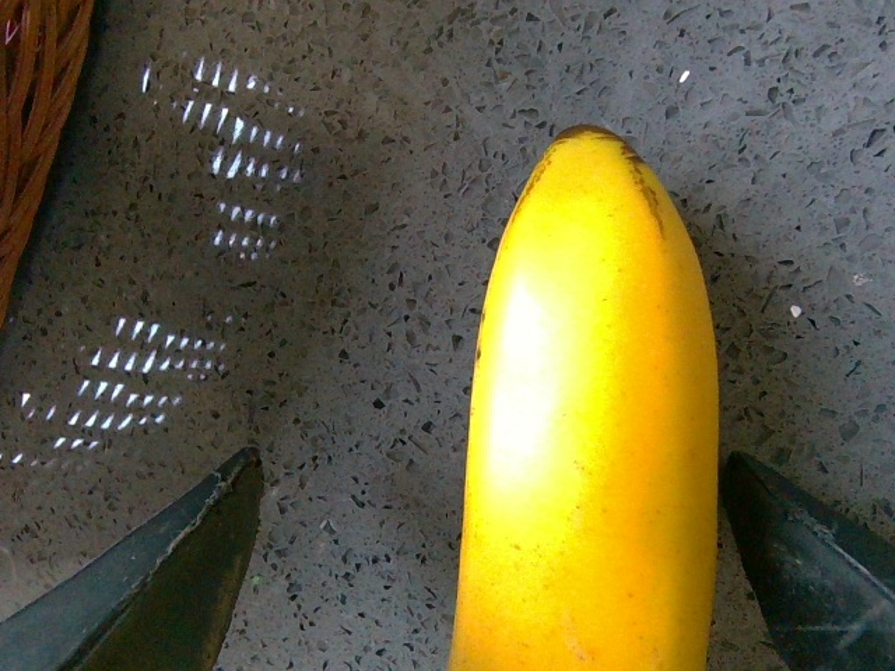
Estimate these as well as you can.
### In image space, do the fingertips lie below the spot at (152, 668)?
No.

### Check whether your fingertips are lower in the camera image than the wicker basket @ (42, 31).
Yes.

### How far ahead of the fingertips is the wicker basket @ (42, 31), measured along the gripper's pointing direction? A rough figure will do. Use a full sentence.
Moving straight along its axis, the tool tip reaches the level of the wicker basket @ (42, 31) after 6 cm.

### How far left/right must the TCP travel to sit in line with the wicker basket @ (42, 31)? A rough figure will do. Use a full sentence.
The side offset from the fingertips to the wicker basket @ (42, 31) works out to 9 cm to the left.

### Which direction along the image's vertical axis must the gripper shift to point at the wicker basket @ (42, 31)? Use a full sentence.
In the camera picture, the vertical way to aim at the wicker basket @ (42, 31) is up.

